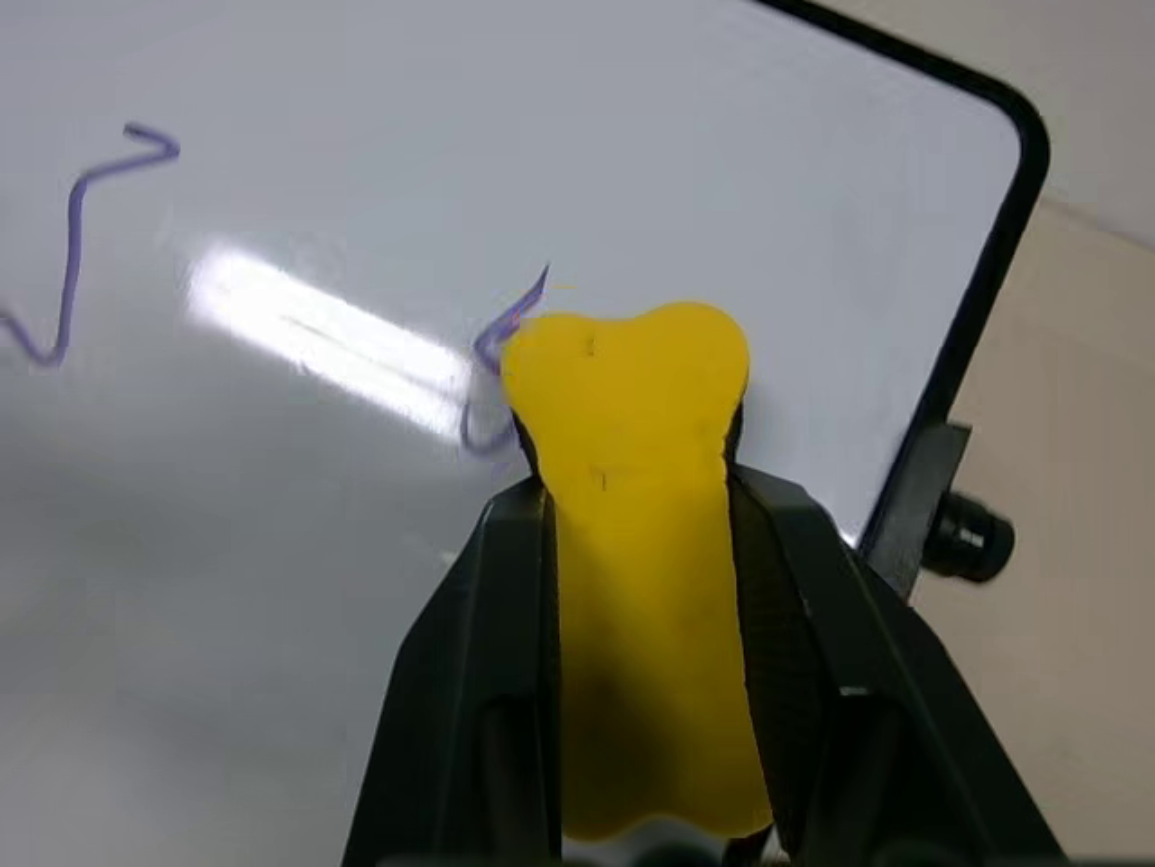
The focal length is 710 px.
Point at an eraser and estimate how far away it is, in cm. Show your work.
Position in the image: (639, 544)
Opposite edges: (624, 319), (648, 818)
Apparent span = √((648 - 624)² + (818 - 319)²) = 500 px
True span ≈ 6.9 cm
Distance = focal length × true span / apparent span = 710 × 6.9 / 500 = 9.8 cm
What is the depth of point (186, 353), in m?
0.127
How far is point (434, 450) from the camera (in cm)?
12.3
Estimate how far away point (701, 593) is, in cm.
9.5
